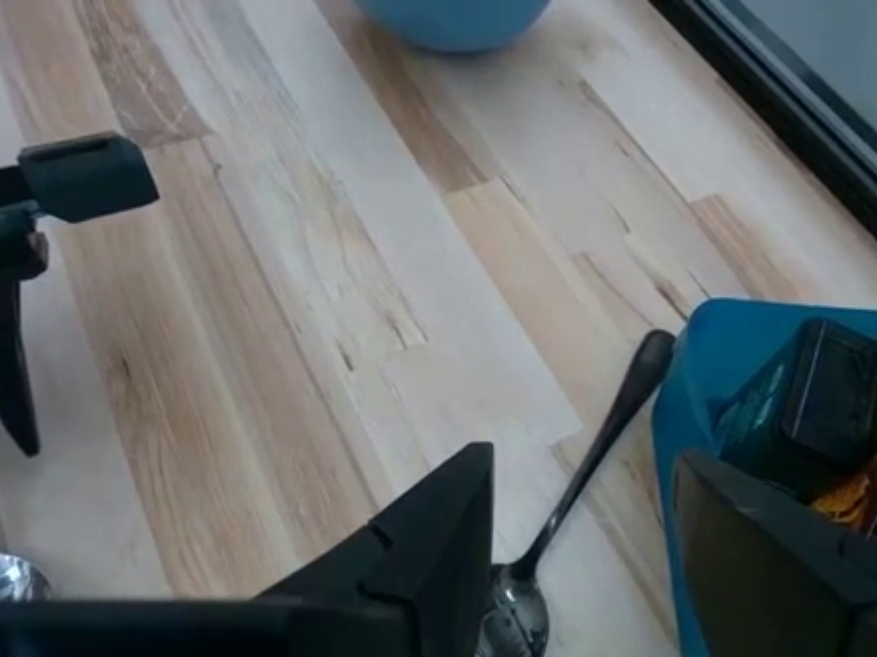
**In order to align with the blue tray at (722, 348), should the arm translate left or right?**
right

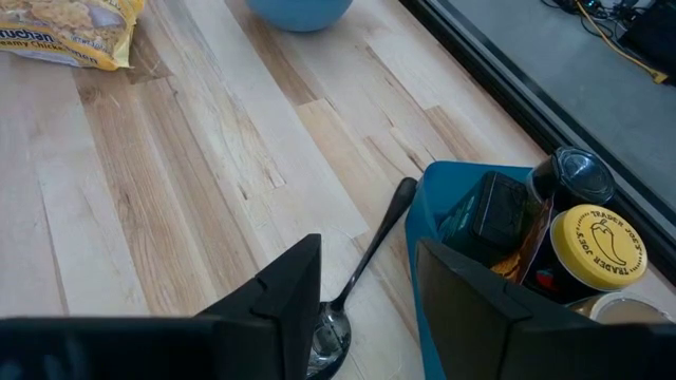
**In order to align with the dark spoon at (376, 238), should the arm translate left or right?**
right

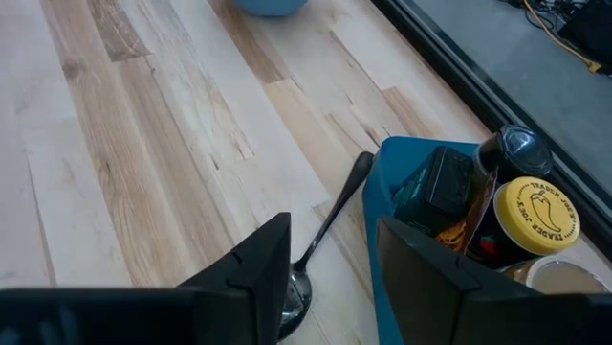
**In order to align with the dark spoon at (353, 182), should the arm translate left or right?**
right

